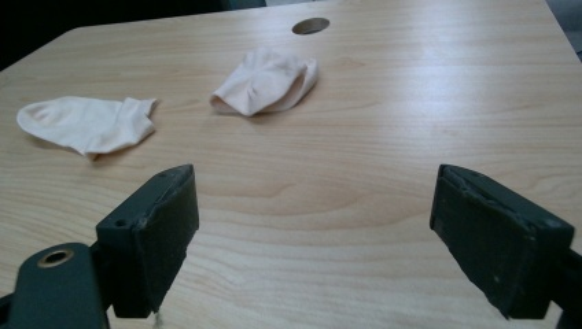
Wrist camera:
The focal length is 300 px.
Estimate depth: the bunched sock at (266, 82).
0.270 metres.
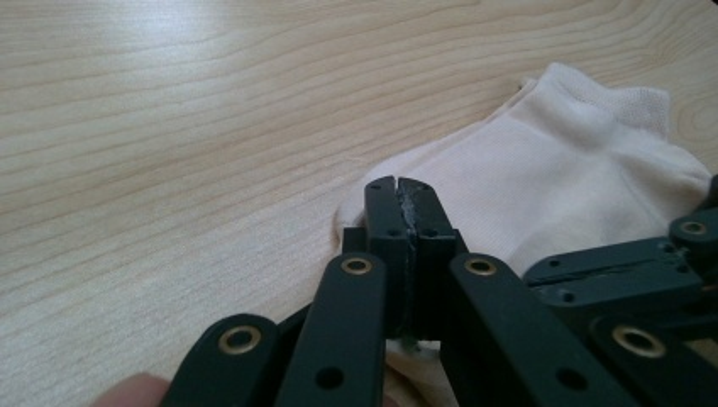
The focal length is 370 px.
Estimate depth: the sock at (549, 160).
0.142 metres.
